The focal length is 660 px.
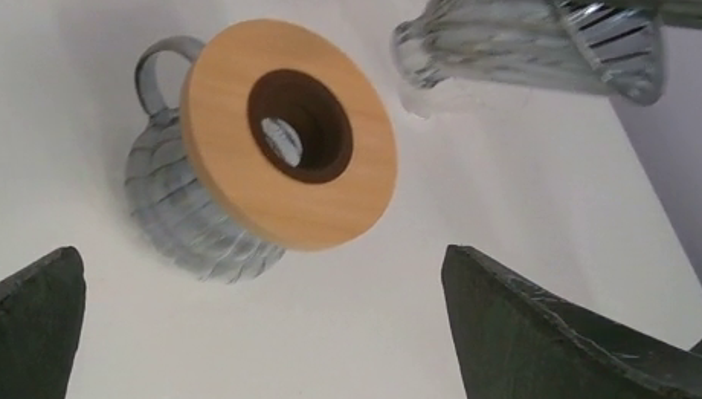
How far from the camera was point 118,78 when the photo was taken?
0.386 metres

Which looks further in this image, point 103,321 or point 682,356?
point 103,321

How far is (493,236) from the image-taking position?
1.811ft

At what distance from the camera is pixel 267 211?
0.955 ft

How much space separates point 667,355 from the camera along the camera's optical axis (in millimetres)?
91

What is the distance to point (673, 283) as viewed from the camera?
2.284 ft

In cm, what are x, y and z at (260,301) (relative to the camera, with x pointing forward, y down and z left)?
(39.7, 6.2, 5.6)

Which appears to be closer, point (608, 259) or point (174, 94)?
point (174, 94)

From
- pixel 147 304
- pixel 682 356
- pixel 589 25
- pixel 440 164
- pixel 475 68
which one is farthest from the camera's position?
pixel 440 164

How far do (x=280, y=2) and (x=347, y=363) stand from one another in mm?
269

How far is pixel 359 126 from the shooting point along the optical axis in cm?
34.4

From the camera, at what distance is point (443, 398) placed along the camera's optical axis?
1.512ft

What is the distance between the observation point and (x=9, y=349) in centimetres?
10.1

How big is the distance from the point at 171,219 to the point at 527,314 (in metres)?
0.263

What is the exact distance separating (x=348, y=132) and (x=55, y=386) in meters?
0.232

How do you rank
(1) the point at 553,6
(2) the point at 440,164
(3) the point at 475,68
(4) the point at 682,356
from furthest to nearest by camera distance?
1. (2) the point at 440,164
2. (3) the point at 475,68
3. (1) the point at 553,6
4. (4) the point at 682,356

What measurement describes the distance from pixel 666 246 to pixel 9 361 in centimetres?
71.9

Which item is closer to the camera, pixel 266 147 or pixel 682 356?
pixel 682 356

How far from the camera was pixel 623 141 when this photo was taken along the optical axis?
2.420 ft

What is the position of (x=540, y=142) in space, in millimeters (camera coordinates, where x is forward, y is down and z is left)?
(641, -54, -176)

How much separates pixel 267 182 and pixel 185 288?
0.109 m

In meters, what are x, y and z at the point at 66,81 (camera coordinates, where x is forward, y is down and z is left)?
(0.364, -0.069, 0.167)

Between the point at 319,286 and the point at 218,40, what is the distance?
18.5 cm
